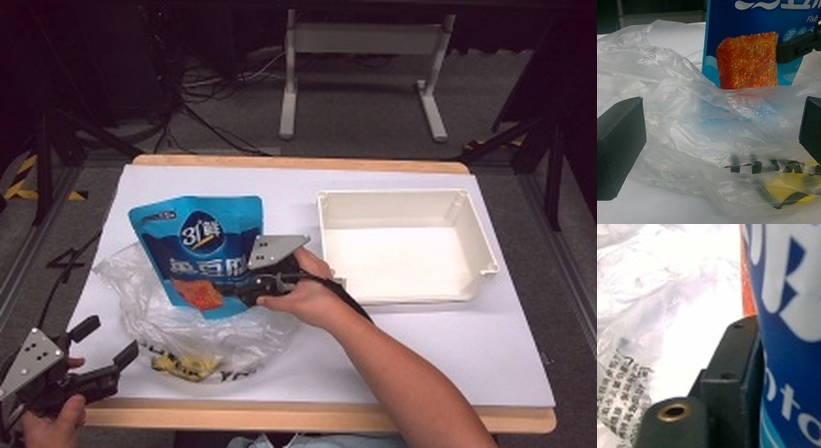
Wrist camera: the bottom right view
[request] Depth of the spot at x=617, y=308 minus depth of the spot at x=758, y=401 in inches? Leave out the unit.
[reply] 4.8
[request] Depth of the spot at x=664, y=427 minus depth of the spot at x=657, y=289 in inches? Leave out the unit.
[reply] -6.1
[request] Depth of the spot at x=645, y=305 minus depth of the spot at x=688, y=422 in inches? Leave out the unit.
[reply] 5.8
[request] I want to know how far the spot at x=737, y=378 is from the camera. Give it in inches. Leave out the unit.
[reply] 3.2
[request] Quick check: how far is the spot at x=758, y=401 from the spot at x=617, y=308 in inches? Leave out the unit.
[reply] 5.5
